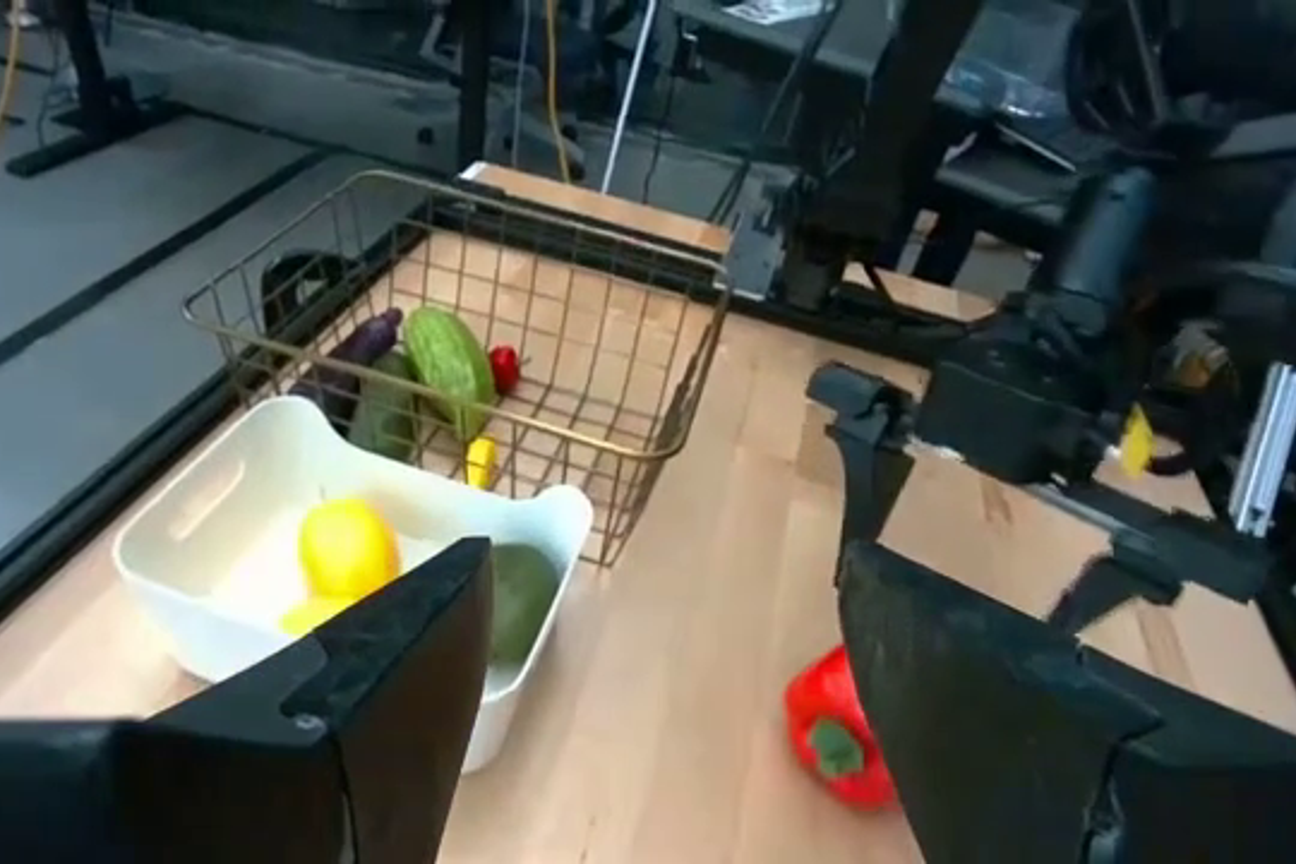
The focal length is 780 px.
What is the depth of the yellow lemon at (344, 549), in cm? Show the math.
Real size ≈ 4.7 cm
Opposite edges: (304, 563), (392, 534)
Size in the image = √((392 − 304)² + (563 − 534)²) = 93 px
Depth = focal length × real size / size in the image = 780 × 4.7 / 93 = 39.4 cm
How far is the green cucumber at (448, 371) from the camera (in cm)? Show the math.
Real size ≈ 4.8 cm
Opposite edges: (425, 385), (484, 352)
Size in the image = √((484 − 425)² + (385 − 352)²) = 68 px
Depth = focal length × real size / size in the image = 780 × 4.8 / 68 = 55.1 cm
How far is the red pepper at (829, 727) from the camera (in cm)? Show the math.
Real size ≈ 7.2 cm
Opposite edges: (808, 667), (858, 808)
Size in the image = √((858 − 808)² + (808 − 667)²) = 150 px
Depth = focal length × real size / size in the image = 780 × 7.2 / 150 = 37.4 cm
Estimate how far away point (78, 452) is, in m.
1.572
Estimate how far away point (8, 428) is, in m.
1.588
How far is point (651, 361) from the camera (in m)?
0.648
